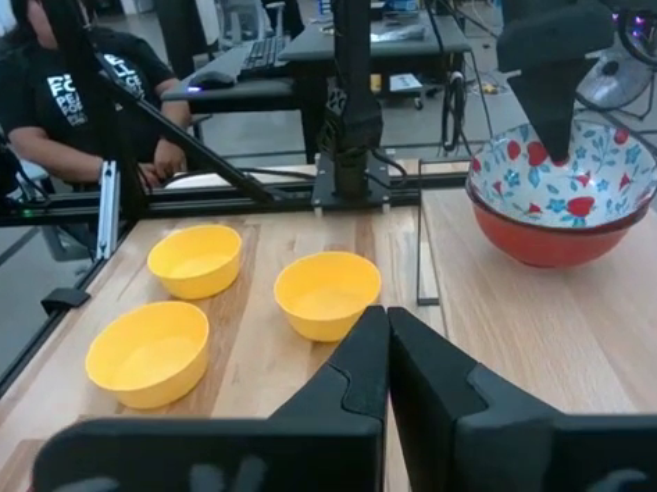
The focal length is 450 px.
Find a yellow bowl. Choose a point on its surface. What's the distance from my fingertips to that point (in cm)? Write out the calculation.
Where the fingertips would meet: at (386, 322), depth ~ 10.9 cm
Yellow bowl: at (147, 355), depth ~ 48.5 cm
Ahead = object depth - fingertip depth = 48.5 - 10.9 = 37.6 cm
Right of the fingertips ~ -22.0 cm
Down from the fingertips ~ 10.0 cm
Straight-line distance = sqrt(ahead**2 + right**2 + down**2) = sqrt(37.6**2 + (-22.0)**2 + 10.0**2) = 44.7 cm
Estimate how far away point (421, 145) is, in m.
2.965
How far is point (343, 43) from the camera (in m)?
0.583
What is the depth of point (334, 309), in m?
0.526
